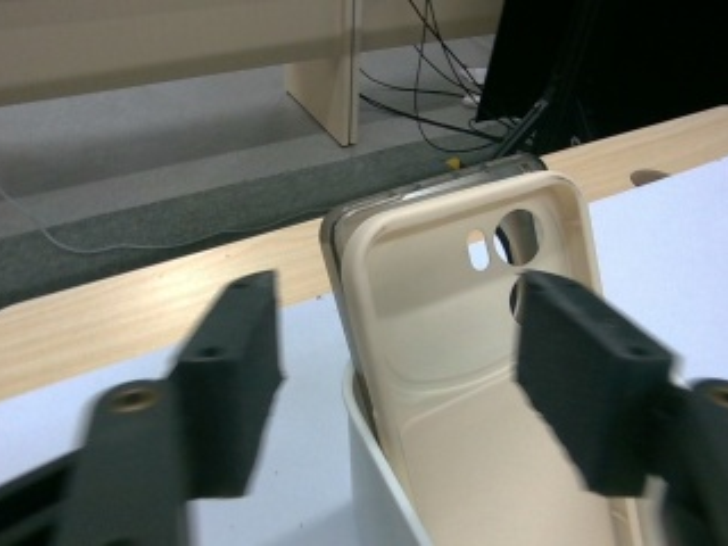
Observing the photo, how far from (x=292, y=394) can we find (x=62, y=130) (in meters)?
2.05

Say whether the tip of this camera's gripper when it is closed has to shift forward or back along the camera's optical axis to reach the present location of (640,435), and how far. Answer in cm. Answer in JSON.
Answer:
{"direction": "back", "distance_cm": 4.1}

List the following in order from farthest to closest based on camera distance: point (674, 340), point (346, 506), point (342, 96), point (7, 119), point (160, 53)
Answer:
point (7, 119)
point (342, 96)
point (160, 53)
point (674, 340)
point (346, 506)

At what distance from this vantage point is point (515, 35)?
1.38m

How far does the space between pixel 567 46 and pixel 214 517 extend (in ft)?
4.78

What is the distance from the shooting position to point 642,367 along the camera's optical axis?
2.74 inches

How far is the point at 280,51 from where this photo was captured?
1490 millimetres

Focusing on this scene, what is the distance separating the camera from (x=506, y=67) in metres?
1.45

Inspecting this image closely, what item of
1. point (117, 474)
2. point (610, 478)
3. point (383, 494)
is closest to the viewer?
point (117, 474)

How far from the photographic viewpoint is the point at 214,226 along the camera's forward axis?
145.2 centimetres

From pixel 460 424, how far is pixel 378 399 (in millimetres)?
31

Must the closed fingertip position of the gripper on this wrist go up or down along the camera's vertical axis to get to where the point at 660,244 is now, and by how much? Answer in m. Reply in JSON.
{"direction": "up", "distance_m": 0.028}

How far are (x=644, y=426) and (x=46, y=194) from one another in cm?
184.2

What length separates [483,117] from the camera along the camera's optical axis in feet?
5.22

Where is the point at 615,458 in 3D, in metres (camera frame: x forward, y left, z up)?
(0.075, -0.038, -0.028)

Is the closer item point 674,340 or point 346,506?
point 346,506

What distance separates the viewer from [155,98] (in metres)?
2.09

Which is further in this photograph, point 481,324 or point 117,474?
point 481,324

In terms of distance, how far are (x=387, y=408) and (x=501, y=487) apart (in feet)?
0.17

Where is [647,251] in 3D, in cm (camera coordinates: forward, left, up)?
(35.3, -20.2, 1.5)

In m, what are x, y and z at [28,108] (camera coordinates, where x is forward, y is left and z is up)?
(1.994, 1.375, 0.676)

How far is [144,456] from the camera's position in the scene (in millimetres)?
57

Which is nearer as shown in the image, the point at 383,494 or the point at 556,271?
the point at 383,494

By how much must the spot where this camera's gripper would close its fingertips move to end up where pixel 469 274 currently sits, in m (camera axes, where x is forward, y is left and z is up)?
(0.037, -0.024, 0.007)

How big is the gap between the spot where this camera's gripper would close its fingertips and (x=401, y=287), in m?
0.03

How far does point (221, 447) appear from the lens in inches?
2.97

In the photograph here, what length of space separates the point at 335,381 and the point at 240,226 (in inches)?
49.53
